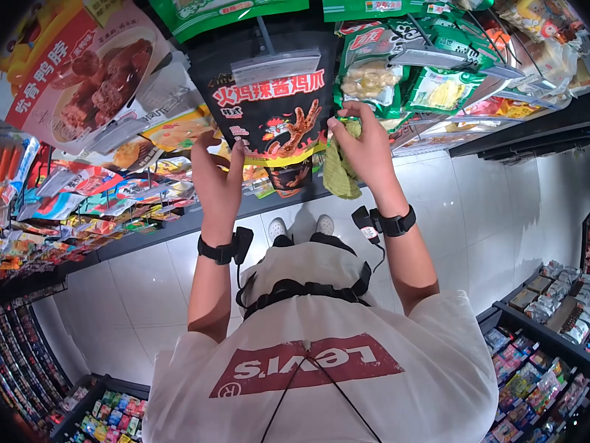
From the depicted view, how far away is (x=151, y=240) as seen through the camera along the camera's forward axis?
1421 mm

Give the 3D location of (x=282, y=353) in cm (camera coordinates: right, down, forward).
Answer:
(-1.6, 16.1, 24.3)

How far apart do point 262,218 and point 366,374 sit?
1399mm

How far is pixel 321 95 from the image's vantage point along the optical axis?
11.89 inches

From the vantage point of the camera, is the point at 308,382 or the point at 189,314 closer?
the point at 308,382

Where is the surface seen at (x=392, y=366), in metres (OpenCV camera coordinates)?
(0.109, 0.162, 0.199)

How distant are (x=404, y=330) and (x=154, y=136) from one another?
0.532 m

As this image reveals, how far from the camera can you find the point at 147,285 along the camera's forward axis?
151.7cm

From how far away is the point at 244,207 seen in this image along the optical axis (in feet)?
4.365

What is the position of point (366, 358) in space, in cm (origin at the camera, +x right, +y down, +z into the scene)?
(8.1, 15.6, 21.6)

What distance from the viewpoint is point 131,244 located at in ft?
4.661

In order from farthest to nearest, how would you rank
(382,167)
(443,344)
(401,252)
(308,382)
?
(401,252) → (382,167) → (443,344) → (308,382)

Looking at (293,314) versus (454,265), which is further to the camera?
(454,265)

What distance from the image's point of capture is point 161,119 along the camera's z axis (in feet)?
0.982

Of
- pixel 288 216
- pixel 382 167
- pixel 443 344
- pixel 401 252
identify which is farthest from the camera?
pixel 288 216

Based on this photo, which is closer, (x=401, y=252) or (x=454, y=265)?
(x=401, y=252)

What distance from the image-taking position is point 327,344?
0.251 metres

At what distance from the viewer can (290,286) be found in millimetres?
436

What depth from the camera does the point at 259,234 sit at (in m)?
1.547

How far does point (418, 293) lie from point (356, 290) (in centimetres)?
13.4

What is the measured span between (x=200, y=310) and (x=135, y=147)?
353 millimetres

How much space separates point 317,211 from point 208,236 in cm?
122.1

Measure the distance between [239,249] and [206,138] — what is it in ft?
0.687
